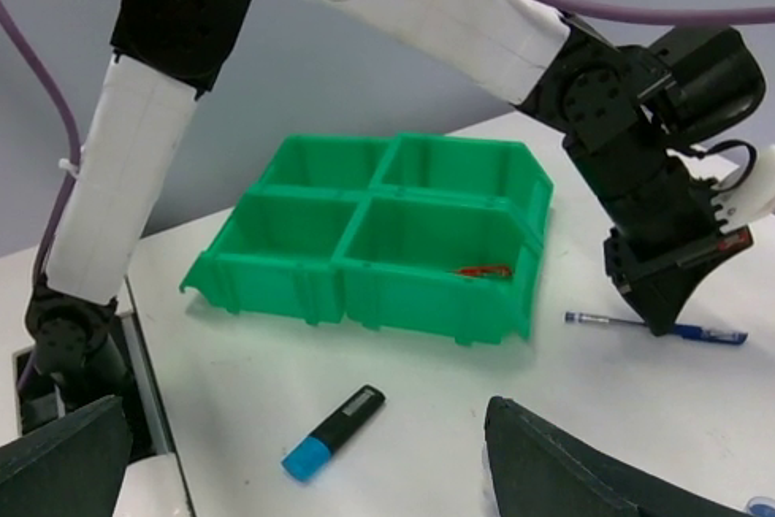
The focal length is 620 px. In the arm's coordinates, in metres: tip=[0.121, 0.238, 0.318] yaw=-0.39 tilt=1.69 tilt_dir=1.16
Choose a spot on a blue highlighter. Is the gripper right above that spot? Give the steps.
Blue highlighter: at (332, 435)
Where the gripper would land: below the image
Gap right in the image ≈ -0.038 m
Gap up in the image ≈ 0.215 m
Image right, in the arm's axes = (cos(yaw), sin(yaw)) = (cos(-0.39), sin(-0.39)) = (0.925, -0.380)
Image up, in the arm's axes = (-sin(yaw), cos(yaw)) = (0.380, 0.925)
Move = gap right · image right + gap up · image up = -0.038 · (0.925, -0.380) + 0.215 · (0.380, 0.925) = (0.047, 0.213) m
Goal = tip + move = (0.121, 0.238) + (0.047, 0.213) = (0.168, 0.451) m
Distance to move = √(0.047² + 0.213²) = 0.218 m
Lined up (within 0.02 m)? 0.218 ≥ 0.02, so no
